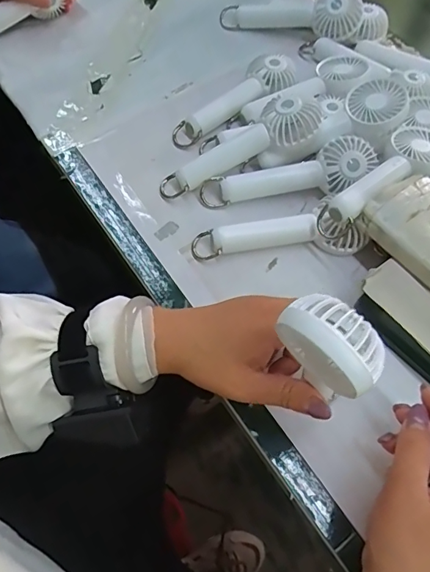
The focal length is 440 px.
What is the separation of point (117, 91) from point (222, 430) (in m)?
0.756

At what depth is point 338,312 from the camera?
0.806 ft

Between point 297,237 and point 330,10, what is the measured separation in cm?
29.4

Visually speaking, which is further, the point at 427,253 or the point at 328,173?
the point at 328,173

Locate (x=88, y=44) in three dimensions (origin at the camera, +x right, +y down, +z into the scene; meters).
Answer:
(-0.151, -0.290, 0.533)

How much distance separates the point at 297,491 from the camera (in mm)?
318

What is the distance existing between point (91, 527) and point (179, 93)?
0.491 metres

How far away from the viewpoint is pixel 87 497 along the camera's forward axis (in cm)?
47.7

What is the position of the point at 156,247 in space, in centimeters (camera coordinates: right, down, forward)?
(-5.4, -3.6, 41.1)

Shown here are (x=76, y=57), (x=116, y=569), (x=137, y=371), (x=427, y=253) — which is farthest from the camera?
(x=76, y=57)

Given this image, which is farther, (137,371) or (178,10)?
(178,10)

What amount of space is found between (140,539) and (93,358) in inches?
11.21

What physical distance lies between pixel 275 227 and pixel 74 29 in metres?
0.382

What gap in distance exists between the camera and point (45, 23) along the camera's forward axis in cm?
55.8

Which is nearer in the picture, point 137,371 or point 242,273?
point 137,371

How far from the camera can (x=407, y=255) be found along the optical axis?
1.166 ft

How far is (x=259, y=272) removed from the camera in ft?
1.321

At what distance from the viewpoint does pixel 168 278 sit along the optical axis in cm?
39.7

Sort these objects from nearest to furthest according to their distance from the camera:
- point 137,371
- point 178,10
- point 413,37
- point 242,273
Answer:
point 137,371, point 242,273, point 178,10, point 413,37

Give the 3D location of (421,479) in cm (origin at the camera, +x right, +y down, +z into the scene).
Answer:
(12.3, 11.5, 26.4)

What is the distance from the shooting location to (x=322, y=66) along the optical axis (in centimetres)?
49.3

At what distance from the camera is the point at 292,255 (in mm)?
408

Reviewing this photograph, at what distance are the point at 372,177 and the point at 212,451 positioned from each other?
779 mm
